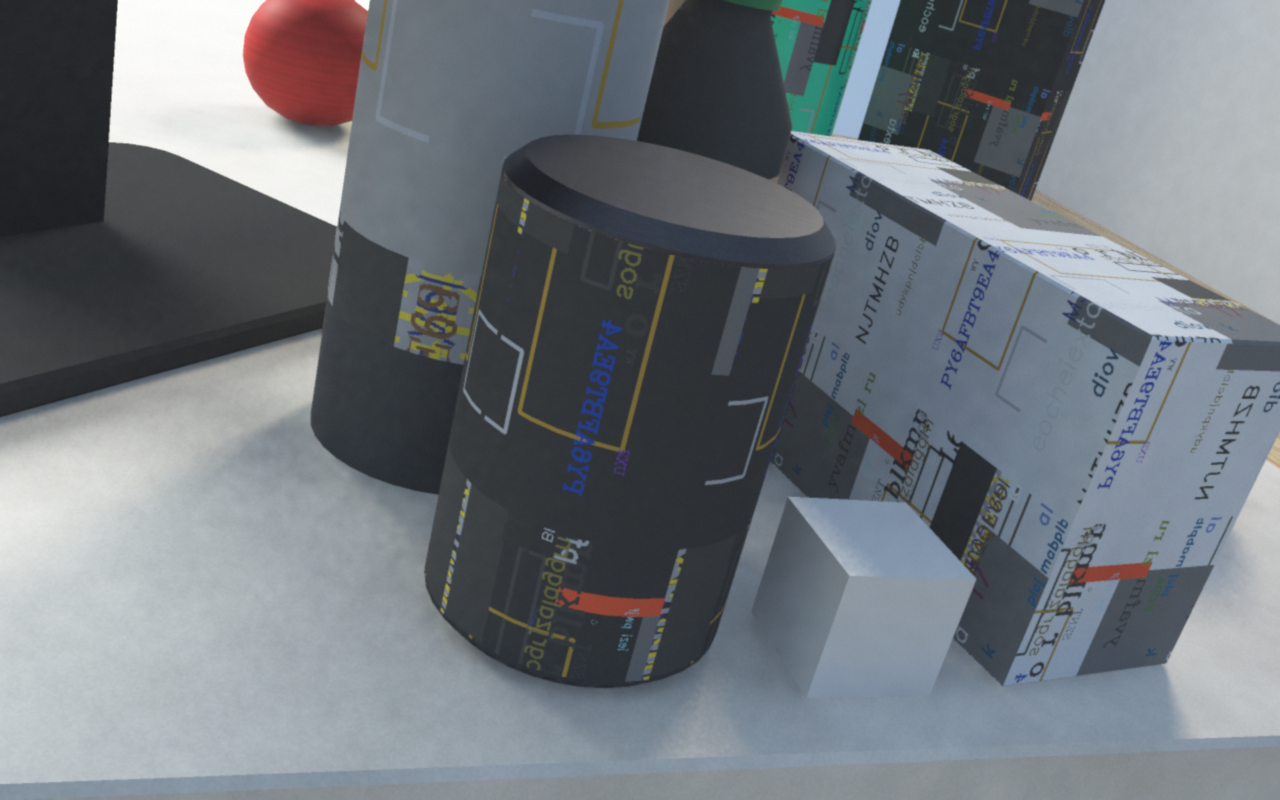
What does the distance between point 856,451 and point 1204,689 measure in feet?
0.381

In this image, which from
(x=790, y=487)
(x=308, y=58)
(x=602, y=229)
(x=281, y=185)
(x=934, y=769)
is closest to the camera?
(x=602, y=229)

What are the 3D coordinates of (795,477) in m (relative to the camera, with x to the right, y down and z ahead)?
(0.050, 0.025, 0.406)

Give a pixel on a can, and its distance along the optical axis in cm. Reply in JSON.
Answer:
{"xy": [619, 405], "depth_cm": 25.4}

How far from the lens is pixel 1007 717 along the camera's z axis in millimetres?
316

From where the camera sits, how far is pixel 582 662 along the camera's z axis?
0.915 feet

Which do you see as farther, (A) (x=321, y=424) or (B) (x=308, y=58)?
(B) (x=308, y=58)

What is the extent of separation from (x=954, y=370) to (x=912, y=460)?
0.030 metres

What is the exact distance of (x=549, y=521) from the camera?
266mm

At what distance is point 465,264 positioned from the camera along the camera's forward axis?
322 mm

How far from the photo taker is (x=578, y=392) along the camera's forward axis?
0.254m

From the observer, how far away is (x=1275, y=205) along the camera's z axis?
4.310 meters

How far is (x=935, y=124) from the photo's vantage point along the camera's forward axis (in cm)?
64.4

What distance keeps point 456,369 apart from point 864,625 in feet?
0.406

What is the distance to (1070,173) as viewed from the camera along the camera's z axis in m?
5.294

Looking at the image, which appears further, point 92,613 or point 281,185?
point 281,185

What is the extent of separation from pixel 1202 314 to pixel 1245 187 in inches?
182.14

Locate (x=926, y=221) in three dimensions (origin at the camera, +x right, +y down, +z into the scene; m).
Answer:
(0.080, -0.050, 0.354)
